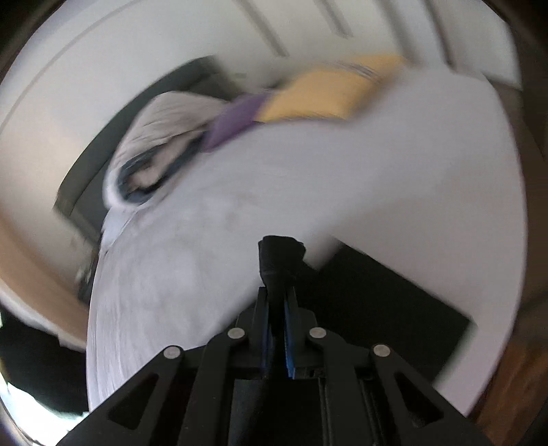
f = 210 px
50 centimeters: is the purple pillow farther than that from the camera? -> yes
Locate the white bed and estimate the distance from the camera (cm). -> (274,192), 42 centimeters
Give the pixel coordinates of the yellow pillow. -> (325,93)
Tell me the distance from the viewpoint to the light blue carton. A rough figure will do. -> no light blue carton visible
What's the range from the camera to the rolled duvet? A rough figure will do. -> 87 centimeters
